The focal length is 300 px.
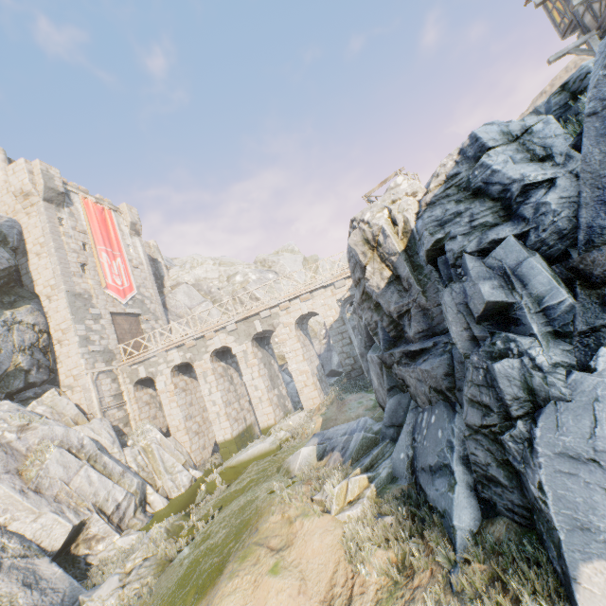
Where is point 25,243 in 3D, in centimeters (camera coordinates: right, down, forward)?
(-1846, -393, 2012)

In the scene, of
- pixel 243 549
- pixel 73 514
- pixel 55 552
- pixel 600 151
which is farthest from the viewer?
pixel 73 514

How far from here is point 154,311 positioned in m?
26.7

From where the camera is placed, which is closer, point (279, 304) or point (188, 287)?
point (279, 304)

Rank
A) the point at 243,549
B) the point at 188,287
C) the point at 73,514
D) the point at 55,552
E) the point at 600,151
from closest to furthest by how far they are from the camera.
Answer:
the point at 600,151, the point at 243,549, the point at 55,552, the point at 73,514, the point at 188,287

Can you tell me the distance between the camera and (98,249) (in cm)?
2300

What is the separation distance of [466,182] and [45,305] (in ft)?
78.5

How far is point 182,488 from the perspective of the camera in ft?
55.1

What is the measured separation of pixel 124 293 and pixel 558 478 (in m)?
26.5

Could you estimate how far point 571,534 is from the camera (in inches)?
146

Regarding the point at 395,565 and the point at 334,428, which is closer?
the point at 395,565

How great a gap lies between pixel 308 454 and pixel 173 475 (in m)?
10.9

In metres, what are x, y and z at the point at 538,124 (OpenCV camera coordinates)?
(5.00, -3.79, 6.43)

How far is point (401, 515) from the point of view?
6645 mm

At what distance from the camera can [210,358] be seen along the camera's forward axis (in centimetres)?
1961

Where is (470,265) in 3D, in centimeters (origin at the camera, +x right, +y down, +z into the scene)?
(324, -73, 588)

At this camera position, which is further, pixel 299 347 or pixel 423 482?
pixel 299 347

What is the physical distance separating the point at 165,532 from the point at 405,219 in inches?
497

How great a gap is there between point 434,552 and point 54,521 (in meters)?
13.7

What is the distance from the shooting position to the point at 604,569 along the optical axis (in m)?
3.41

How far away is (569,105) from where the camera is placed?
6496 mm

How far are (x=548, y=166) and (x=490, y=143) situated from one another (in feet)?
4.99

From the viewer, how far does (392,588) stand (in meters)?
5.21
